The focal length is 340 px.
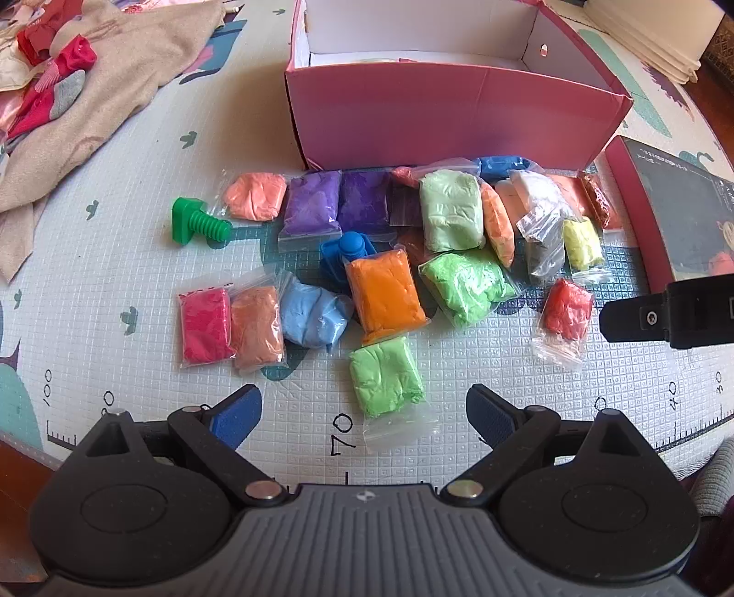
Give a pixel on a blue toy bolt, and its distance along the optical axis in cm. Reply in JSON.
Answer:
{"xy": [349, 250], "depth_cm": 20.9}

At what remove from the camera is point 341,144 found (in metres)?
0.248

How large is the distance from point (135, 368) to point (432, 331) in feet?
0.776

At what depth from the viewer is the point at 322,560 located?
0.043m

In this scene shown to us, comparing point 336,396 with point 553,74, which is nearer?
point 336,396

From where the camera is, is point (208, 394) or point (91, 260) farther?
point (91, 260)

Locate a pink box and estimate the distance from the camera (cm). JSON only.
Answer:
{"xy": [454, 124], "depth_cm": 23.1}

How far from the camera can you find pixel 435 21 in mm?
294

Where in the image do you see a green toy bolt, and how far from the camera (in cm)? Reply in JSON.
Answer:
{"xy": [197, 221], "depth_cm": 24.6}

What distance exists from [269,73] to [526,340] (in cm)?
39.6

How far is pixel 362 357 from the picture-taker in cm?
22.1

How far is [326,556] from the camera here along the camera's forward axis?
4.3 cm

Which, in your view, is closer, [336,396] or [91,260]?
[336,396]

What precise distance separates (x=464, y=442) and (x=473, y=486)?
17.2 cm

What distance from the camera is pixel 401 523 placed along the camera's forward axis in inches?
2.03

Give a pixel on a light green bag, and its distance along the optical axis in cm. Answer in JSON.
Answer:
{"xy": [384, 374], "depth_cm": 21.8}

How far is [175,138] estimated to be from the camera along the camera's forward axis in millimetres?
303

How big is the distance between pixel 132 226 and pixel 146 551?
1.058 feet

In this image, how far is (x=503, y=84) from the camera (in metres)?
0.189

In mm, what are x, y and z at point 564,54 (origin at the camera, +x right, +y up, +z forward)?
(220, 276, 252)

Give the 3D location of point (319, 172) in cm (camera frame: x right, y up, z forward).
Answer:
(-3.7, 10.9, 26.4)
